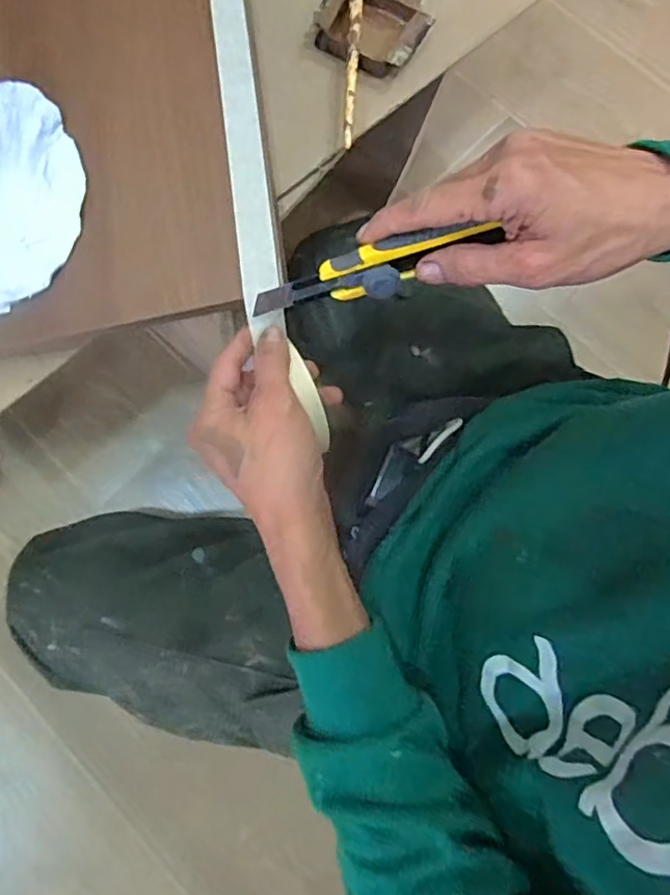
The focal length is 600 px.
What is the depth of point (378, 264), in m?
0.341
